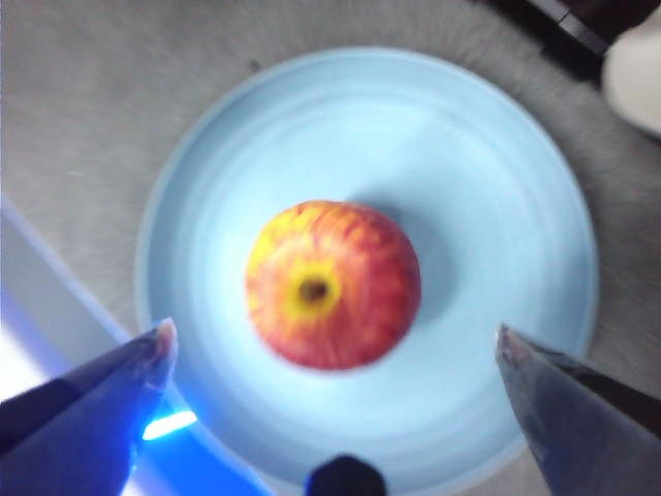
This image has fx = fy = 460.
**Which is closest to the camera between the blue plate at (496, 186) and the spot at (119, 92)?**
The blue plate at (496, 186).

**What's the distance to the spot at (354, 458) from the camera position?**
Approx. 22 centimeters.

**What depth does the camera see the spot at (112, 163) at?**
Approx. 25 centimeters.

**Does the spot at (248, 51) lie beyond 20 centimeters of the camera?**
Yes.

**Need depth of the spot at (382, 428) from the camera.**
Approx. 22 centimeters.

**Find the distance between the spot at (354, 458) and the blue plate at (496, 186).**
Approx. 14 centimeters.

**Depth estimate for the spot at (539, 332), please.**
Approx. 20 centimeters.

